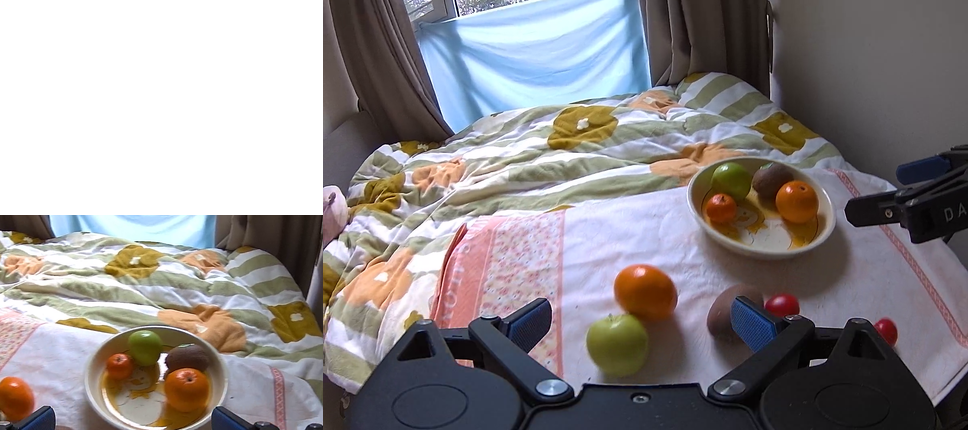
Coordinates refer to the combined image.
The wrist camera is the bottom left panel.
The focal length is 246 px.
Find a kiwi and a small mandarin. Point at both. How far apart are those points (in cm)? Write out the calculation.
Kiwi: at (187, 357), depth ~ 33.5 cm
Small mandarin: at (120, 365), depth ~ 34.4 cm
Offset in the image plane ~ 9.5 cm
Depth offset = 34.4 - 33.5 = 0.9 cm
Total distance = sqrt(offset in the image plane**2 + depth offset**2) = sqrt(9.5**2 + 0.9**2) = 9.5 cm
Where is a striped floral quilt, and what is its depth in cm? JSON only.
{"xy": [161, 280], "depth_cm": 88.2}
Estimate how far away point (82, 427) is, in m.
0.311
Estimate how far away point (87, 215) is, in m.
1.490
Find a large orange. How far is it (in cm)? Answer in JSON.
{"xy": [187, 390], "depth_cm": 29.0}
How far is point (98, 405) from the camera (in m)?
0.298
